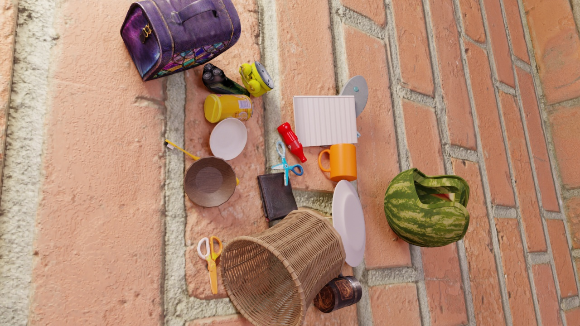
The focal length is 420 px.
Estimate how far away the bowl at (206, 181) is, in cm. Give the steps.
Edges: (183, 182), (236, 182)
Actual size across the view ≈ 11.9 cm
Size in the image = 236 - 183 = 53 px
Depth = focal length × actual size / size in the image = 420 × 11.9 / 53 = 94.3 cm
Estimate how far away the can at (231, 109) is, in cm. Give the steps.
Edges: (203, 108), (252, 108)
Actual size across the view ≈ 11.8 cm
Size in the image = 252 - 203 = 49 px
Depth = focal length × actual size / size in the image = 420 × 11.8 / 49 = 101.1 cm
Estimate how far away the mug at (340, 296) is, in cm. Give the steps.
Edges: (316, 308), (359, 281)
Actual size across the view ≈ 13.2 cm
Size in the image = √((359 - 316)² + (308 - 281)²) = 51 px
Depth = focal length × actual size / size in the image = 420 × 13.2 / 51 = 108.7 cm
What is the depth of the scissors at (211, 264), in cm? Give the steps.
Edges: (218, 237), (212, 293)
Actual size across the view ≈ 12.2 cm
Size in the image = √((218 - 212)² + (293 - 237)²) = 56 px
Depth = focal length × actual size / size in the image = 420 × 12.2 / 56 = 91.5 cm
